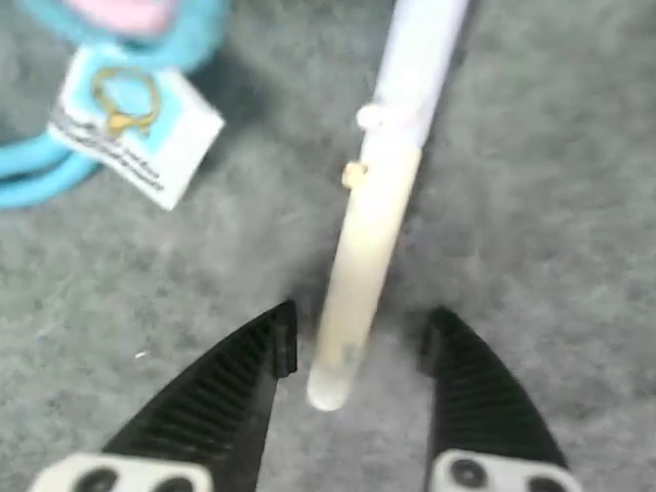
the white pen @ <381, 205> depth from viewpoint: 4.0 in
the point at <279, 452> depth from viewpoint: 5.6 in
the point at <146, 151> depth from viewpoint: 3.9 in
